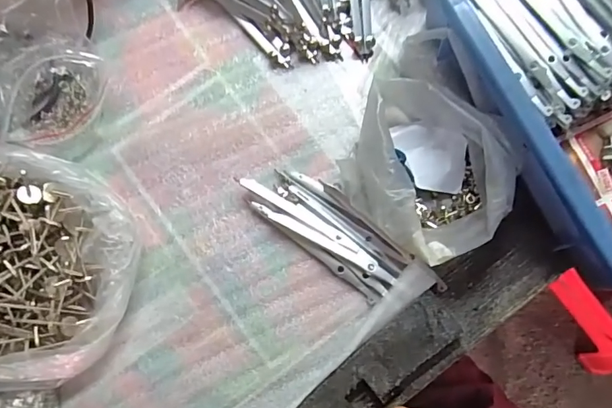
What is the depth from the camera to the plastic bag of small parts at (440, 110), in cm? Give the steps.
Opposite edges: (431, 31), (431, 266)
Actual size across the view ≈ 17.2 cm
Size in pixels = 266 - 31 = 235 px
Focal length ≈ 460 px
Distance = focal length * actual size / size in pixels = 460 * 17.2 / 235 = 33.7 cm
